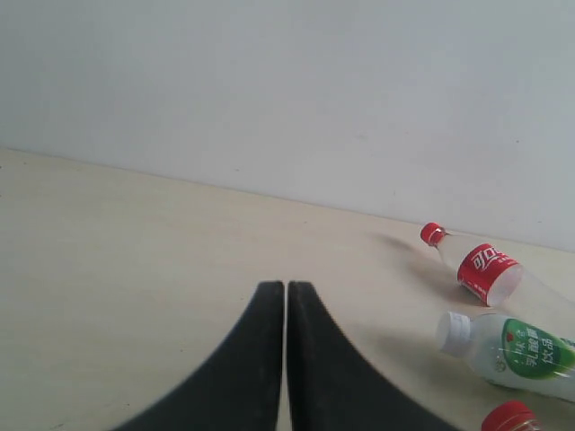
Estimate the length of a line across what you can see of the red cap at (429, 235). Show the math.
Real size ≈ 3.1 cm
Endpoints: (424, 242), (439, 225)
Size in pixels = √((439 - 424)² + (242 - 225)²) = 23 px
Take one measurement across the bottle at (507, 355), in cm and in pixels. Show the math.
Real size ≈ 5.8 cm
Endpoints: (501, 384), (516, 320)
Size in pixels = √((516 - 501)² + (384 - 320)²) = 66 px
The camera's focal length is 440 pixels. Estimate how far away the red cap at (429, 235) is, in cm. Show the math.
Distance = focal length × real size / size in pixels = 440 × 3.1 / 23 = 59.3 cm
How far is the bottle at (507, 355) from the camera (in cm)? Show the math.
Distance = focal length × real size / size in pixels = 440 × 5.8 / 66 = 38.7 cm
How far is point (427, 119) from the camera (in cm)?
65.0
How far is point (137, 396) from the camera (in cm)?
33.5
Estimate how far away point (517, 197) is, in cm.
71.4
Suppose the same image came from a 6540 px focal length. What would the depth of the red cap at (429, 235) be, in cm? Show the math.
Distance = focal length × real size / size in pixels = 6540 × 3.1 / 23 = 881.5 cm
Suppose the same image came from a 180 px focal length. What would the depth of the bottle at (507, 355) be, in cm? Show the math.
Distance = focal length × real size / size in pixels = 180 × 5.8 / 66 = 15.8 cm
